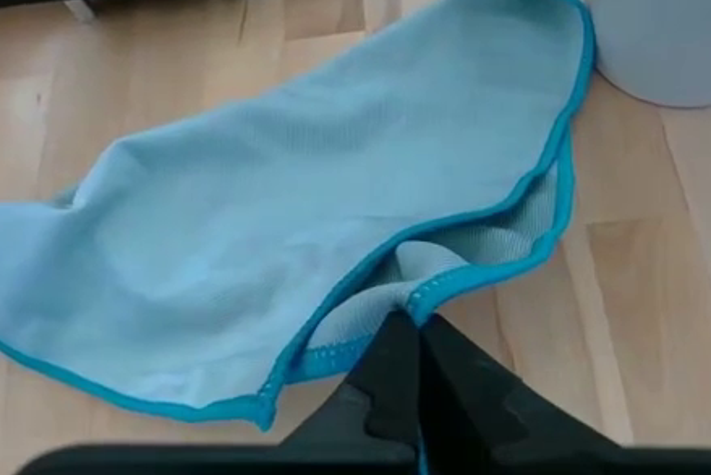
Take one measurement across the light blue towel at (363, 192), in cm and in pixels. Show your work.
Actual size ~ 29.3 cm
Edges: (32, 367), (588, 74)
Size in the image = sqrt((588 - 32)**2 + (367 - 74)**2) = 628 px
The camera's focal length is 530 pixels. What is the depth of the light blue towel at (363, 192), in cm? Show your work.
Distance from the camera = focal length * actual size / size in the image = 530 * 29.3 / 628 = 24.7 cm
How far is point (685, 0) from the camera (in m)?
0.201
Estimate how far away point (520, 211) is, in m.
0.233
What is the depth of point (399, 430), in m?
0.063
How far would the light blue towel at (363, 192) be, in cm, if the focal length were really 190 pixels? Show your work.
Distance from the camera = focal length * actual size / size in the image = 190 * 29.3 / 628 = 8.9 cm
